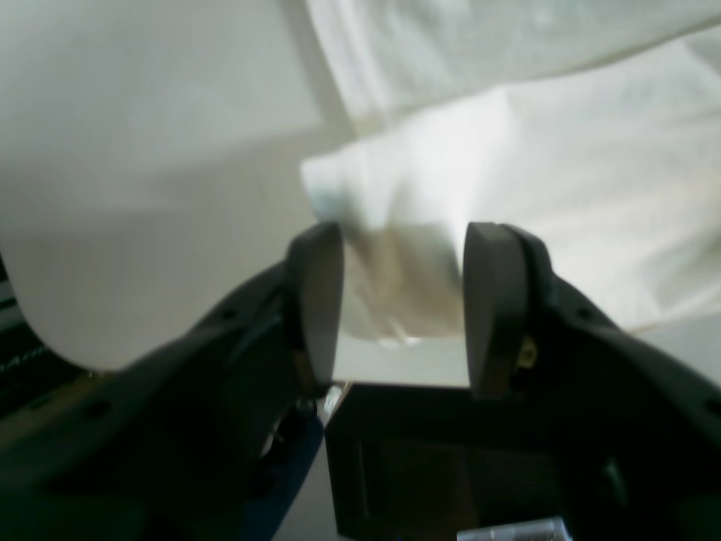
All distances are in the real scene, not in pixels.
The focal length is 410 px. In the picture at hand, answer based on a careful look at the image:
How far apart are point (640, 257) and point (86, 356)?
33.9 cm

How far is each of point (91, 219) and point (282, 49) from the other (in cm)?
15.7

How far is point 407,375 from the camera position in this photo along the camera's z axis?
8.44 inches

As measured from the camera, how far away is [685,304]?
15.2cm

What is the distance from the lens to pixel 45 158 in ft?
0.84

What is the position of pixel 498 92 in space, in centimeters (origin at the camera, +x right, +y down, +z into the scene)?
(5.5, -7.1, 15.8)

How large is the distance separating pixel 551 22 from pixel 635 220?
83mm

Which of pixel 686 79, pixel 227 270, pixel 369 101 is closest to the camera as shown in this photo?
pixel 686 79

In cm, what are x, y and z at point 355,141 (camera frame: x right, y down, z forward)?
(-0.1, -5.9, 18.9)

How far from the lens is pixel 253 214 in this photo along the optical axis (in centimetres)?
22.2

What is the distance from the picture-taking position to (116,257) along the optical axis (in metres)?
0.26

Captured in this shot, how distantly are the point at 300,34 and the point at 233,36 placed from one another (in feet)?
0.11

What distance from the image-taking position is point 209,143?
218 mm

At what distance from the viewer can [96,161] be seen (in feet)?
0.81

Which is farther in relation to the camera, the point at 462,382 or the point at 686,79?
the point at 462,382

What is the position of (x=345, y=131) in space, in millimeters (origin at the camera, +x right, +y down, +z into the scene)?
(-6, -64, 190)

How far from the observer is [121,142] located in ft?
0.78

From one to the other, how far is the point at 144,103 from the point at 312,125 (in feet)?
0.31

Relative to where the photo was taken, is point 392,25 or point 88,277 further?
point 88,277

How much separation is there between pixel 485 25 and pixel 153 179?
185 mm

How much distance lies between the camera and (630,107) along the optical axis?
0.14 metres

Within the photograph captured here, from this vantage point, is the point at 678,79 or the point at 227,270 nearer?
the point at 678,79

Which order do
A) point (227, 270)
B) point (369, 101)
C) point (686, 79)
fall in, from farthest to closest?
1. point (227, 270)
2. point (369, 101)
3. point (686, 79)
